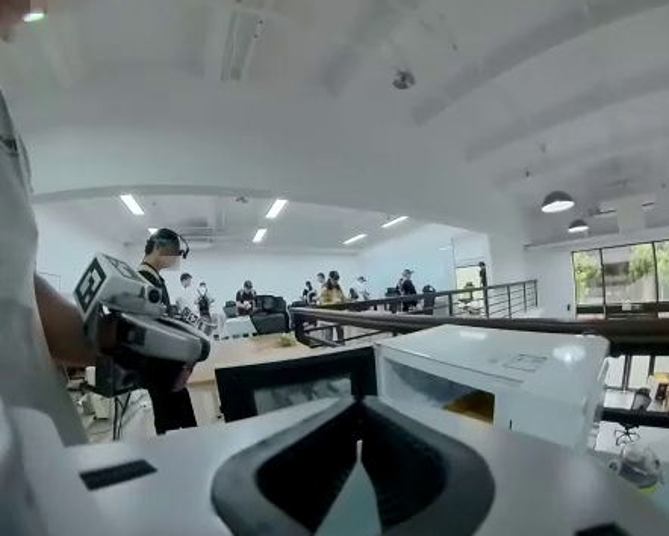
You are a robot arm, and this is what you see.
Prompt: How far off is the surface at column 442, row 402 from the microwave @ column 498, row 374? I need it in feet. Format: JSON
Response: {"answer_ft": 1.3}

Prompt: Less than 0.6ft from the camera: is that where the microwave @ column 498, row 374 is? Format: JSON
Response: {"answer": false}

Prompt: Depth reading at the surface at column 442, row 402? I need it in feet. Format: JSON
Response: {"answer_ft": 1.8}

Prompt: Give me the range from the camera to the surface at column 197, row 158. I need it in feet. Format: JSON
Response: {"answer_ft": 6.3}

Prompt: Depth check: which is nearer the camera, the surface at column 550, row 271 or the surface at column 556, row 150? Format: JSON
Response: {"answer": "surface at column 556, row 150"}

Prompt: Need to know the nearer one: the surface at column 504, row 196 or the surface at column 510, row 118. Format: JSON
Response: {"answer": "surface at column 510, row 118"}

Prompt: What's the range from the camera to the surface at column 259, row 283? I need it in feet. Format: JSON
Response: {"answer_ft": 20.8}

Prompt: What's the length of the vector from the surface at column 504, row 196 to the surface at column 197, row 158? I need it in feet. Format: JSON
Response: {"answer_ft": 18.9}

